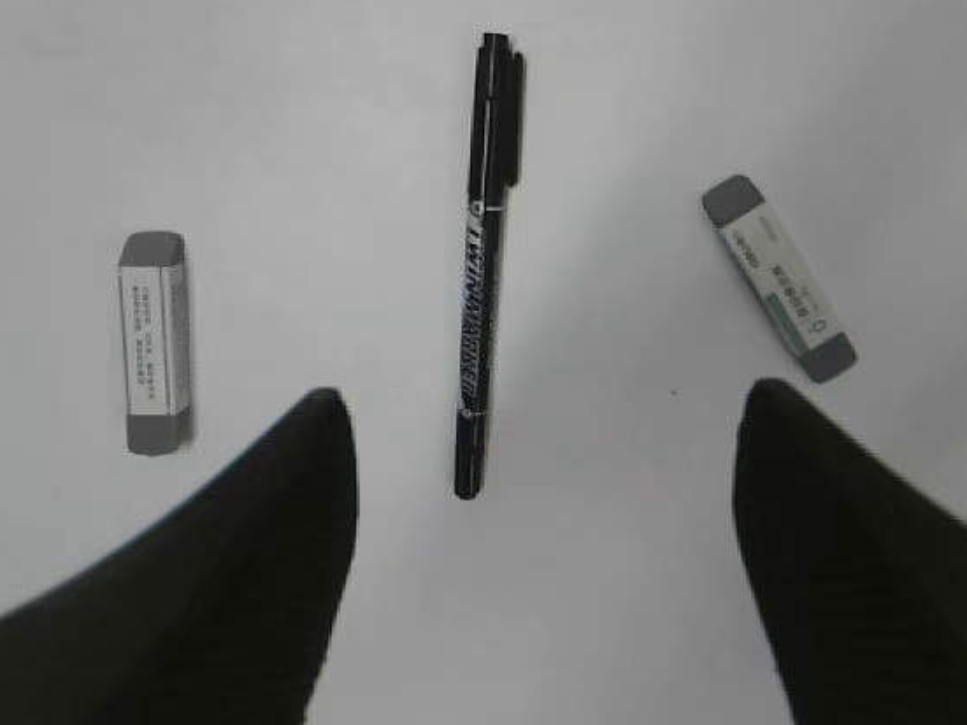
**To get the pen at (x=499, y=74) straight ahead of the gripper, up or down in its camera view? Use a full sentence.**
To aim directly at the pen at (x=499, y=74), the end effector must shift, in its own camera frame, up.

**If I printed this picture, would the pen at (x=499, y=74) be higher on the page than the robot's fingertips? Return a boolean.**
True.

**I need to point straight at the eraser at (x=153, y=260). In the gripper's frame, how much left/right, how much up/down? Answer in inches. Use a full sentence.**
The in-plane displacement from the gripper axis to the eraser at (x=153, y=260) amounts to 4.4 in to the left and 1.1 in down.

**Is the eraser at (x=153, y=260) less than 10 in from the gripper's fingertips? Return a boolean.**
True

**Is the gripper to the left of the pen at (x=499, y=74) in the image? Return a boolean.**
False

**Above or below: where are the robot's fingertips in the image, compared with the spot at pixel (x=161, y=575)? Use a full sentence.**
The robot's fingertips appear above the spot at pixel (x=161, y=575) in the image.

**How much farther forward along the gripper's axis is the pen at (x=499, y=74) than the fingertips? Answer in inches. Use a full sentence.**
Counting only the direction the gripper points, the pen at (x=499, y=74) is ahead of the jaw tips by 5.7 in.

